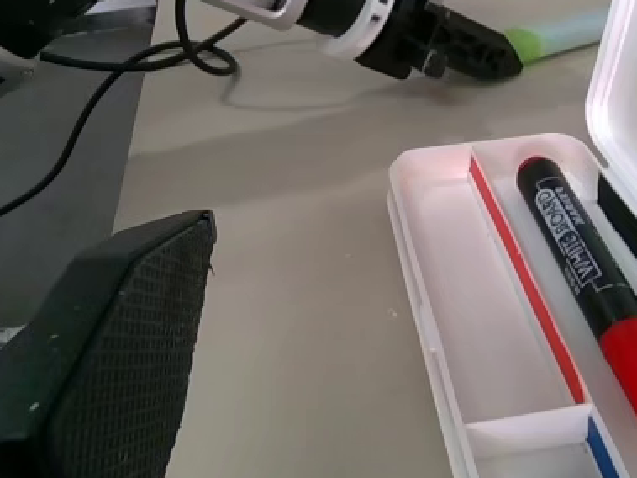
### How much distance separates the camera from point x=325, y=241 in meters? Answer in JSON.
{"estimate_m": 0.295}

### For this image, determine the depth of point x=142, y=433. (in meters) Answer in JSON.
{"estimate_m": 0.075}

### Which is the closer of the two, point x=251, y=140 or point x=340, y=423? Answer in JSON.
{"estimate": "point x=340, y=423"}

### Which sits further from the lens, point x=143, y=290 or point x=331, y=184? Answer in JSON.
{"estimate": "point x=331, y=184"}

